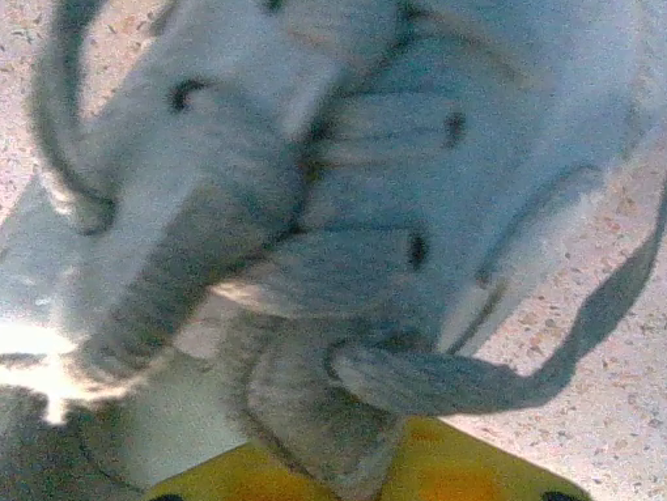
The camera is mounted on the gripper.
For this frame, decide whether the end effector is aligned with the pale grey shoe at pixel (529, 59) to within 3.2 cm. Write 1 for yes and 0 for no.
0
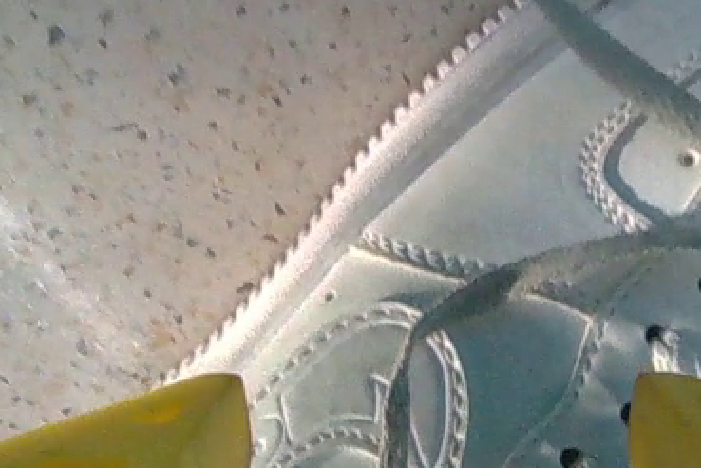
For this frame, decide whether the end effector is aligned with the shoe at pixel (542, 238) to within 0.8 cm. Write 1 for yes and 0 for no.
0
